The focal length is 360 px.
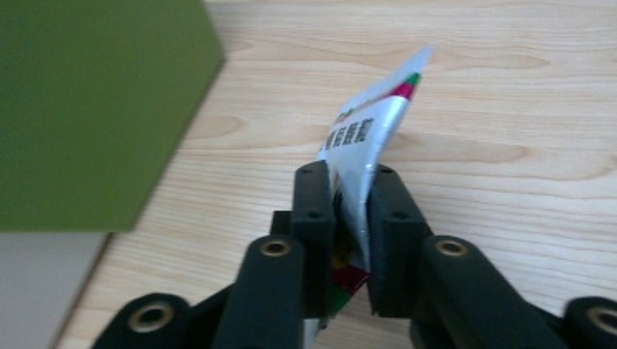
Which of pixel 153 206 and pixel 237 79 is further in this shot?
pixel 237 79

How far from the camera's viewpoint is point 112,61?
0.459 ft

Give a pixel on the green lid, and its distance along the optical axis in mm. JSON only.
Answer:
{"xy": [66, 104], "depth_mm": 124}

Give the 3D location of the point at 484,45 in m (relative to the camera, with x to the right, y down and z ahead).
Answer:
(0.096, -0.070, 0.194)

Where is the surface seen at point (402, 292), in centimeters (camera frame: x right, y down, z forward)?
(2.0, 2.6, 7.8)

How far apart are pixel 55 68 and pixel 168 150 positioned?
66 mm

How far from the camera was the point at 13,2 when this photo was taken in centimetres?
10.4

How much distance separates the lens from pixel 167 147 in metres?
0.177

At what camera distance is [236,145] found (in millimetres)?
181

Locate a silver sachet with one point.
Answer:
(374, 120)

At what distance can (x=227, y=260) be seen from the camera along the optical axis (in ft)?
0.481

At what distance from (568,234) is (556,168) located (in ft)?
0.097

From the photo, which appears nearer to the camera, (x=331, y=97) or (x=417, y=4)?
(x=331, y=97)

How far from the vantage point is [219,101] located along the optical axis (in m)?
0.201

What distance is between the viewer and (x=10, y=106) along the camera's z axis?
0.107 metres

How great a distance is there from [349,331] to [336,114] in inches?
4.06

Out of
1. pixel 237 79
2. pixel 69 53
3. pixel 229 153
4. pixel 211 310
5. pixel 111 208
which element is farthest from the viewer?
pixel 237 79

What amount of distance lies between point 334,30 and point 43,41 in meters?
0.155

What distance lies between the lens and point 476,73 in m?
0.184
